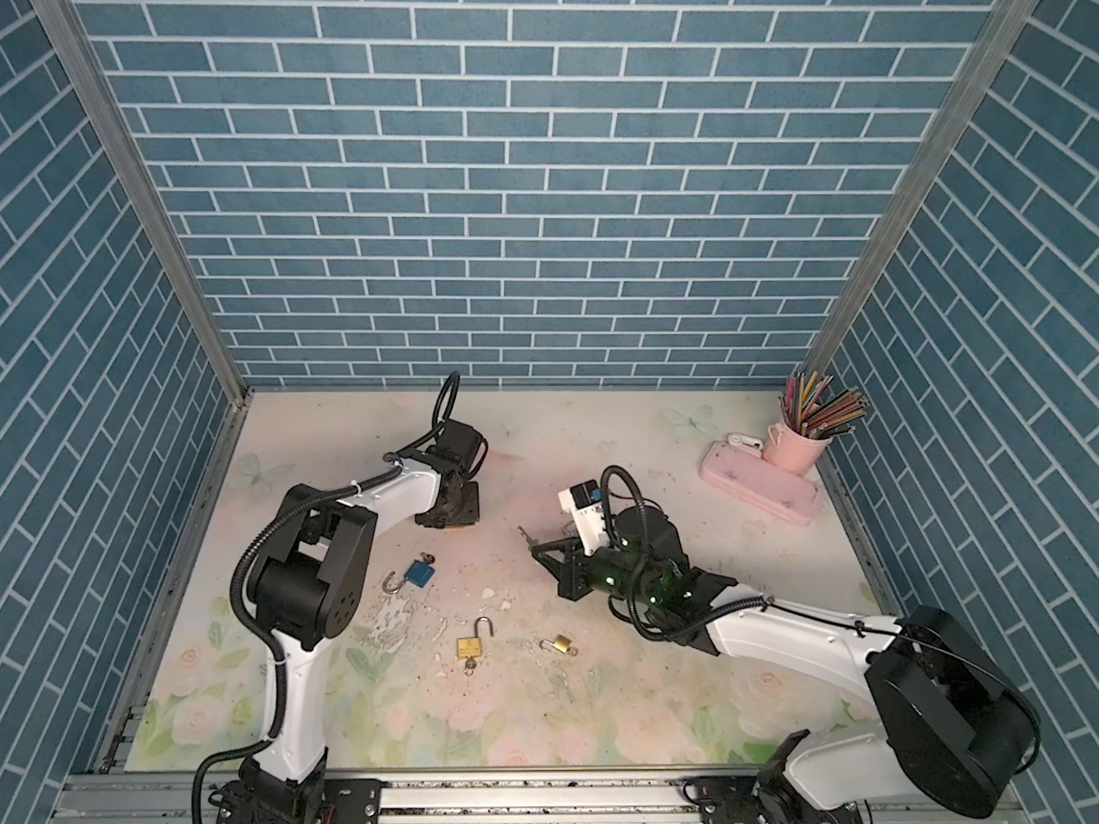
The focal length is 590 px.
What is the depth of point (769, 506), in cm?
104.3
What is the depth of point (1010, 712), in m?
0.453
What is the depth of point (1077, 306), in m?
0.679
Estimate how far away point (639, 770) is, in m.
0.797
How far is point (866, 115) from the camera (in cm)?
86.5
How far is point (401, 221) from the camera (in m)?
0.983
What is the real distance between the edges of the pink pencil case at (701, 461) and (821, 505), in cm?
21.2
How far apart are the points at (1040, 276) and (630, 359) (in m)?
0.627
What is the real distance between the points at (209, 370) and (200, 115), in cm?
48.3
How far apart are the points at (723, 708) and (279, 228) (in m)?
1.014
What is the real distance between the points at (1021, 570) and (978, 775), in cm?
46.0
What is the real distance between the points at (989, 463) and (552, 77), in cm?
79.4
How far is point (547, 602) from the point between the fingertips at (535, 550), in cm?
14.0
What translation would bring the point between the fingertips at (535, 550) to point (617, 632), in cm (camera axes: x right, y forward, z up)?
13.1, 6.4, -13.7
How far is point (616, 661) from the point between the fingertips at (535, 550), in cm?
21.3
